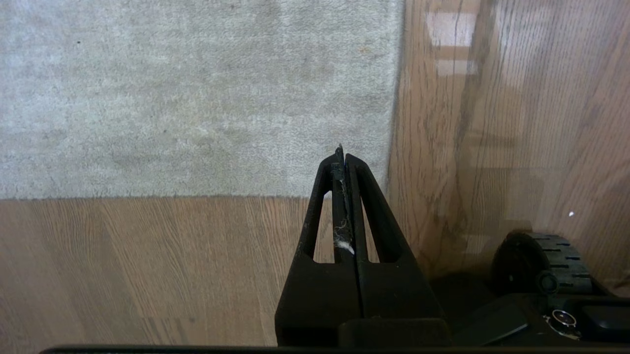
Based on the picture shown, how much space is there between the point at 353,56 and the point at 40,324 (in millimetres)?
852

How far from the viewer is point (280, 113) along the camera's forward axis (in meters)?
0.452

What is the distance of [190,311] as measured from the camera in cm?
63.3

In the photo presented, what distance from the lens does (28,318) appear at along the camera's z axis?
0.685m

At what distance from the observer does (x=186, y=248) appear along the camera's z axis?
566 mm

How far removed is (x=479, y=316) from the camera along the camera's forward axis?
0.378 meters

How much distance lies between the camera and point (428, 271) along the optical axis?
574mm

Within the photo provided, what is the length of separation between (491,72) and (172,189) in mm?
504

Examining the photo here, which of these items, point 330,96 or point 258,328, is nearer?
point 330,96

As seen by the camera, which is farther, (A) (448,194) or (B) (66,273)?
(B) (66,273)

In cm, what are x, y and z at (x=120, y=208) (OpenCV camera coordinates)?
(-33.2, 4.6, 54.0)

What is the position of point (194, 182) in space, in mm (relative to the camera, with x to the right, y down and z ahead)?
(-190, 1, 501)

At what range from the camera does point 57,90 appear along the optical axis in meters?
0.455

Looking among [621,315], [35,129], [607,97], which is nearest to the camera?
[621,315]

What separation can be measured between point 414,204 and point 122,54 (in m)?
0.483

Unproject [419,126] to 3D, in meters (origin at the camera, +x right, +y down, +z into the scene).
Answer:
(0.154, -0.081, 0.467)

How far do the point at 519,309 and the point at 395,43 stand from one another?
352mm

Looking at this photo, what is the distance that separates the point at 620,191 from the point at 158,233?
2.514ft

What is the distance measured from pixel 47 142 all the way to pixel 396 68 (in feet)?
1.778

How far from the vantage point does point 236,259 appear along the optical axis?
573mm

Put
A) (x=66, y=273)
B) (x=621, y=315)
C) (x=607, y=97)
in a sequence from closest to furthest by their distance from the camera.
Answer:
(x=621, y=315), (x=607, y=97), (x=66, y=273)

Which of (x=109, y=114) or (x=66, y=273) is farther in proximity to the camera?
(x=66, y=273)

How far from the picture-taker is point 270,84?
1.434 feet
